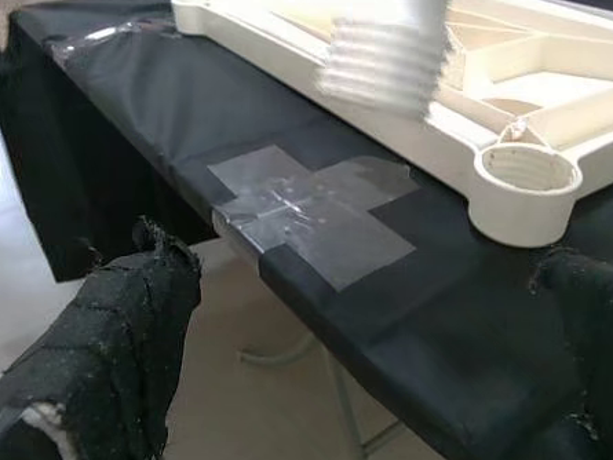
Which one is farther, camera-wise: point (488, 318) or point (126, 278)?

point (488, 318)

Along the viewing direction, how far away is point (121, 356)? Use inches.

3 inches

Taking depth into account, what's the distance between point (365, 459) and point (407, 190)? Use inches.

23 inches

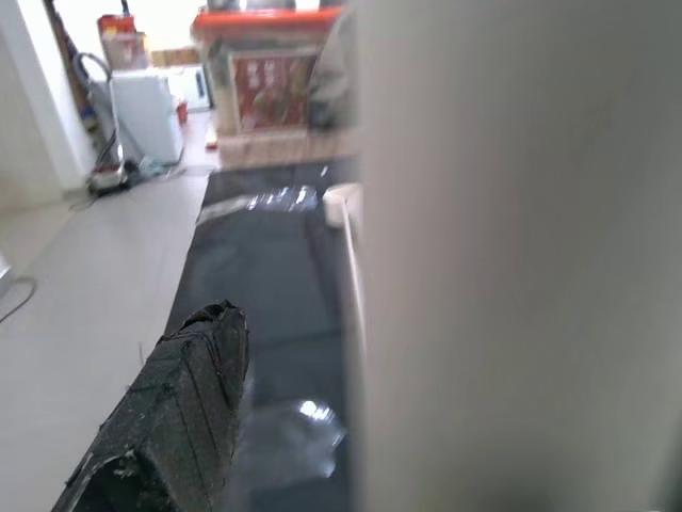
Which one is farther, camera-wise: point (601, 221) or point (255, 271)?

point (255, 271)

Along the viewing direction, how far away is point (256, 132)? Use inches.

46 inches

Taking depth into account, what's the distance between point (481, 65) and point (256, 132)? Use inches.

46 inches

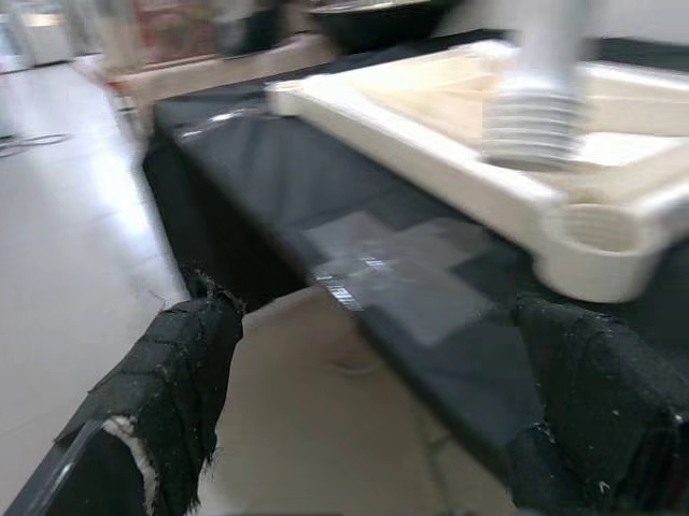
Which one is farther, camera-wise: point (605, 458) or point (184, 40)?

point (184, 40)

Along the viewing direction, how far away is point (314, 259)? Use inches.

13 inches

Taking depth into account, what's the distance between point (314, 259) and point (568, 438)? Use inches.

10 inches

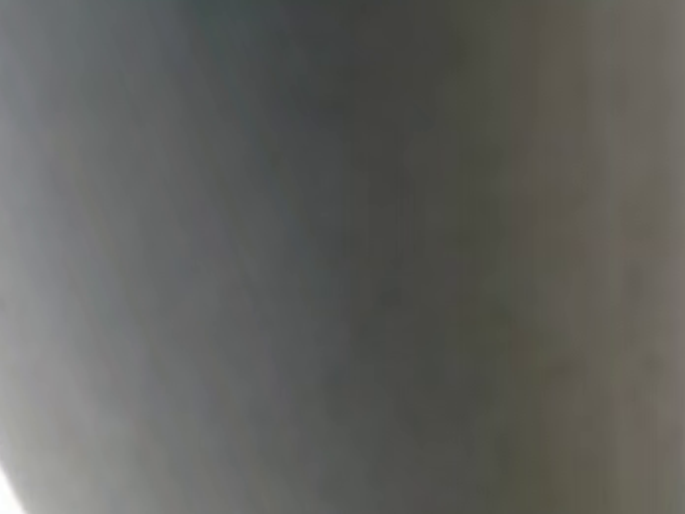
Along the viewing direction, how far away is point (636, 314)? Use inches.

2 inches

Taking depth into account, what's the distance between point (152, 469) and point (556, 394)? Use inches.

1 inch

